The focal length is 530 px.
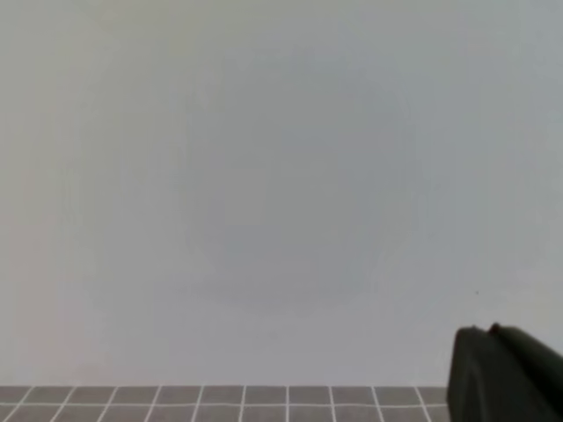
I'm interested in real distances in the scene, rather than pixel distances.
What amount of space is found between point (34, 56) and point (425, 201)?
1.385 feet

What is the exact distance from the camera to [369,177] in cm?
56.3

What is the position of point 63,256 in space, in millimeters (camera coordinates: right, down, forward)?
(-232, 33, 597)

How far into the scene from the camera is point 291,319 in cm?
61.3

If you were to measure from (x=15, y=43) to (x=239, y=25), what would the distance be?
8.68 inches

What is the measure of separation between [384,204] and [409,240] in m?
0.050

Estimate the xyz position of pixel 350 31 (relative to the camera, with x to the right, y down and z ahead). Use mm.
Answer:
(75, -188, 518)

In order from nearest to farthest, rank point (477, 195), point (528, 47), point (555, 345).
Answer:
point (528, 47) → point (477, 195) → point (555, 345)

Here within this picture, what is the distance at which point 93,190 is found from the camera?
1.883ft

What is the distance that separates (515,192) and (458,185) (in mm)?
59

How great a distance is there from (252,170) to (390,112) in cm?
15.3

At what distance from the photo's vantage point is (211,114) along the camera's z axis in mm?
544

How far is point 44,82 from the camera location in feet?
1.767

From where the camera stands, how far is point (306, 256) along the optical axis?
1.936ft

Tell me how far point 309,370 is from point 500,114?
1.151 ft

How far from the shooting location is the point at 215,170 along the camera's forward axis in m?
0.564

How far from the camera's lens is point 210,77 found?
1.747 ft

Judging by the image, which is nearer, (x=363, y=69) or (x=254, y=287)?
(x=363, y=69)

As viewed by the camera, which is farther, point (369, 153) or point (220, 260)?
point (220, 260)

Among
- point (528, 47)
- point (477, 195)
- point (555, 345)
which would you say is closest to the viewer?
point (528, 47)

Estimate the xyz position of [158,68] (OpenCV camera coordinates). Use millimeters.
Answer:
(-112, -156, 531)

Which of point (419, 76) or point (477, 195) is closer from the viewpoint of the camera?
point (419, 76)

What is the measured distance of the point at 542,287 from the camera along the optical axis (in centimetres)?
59.7
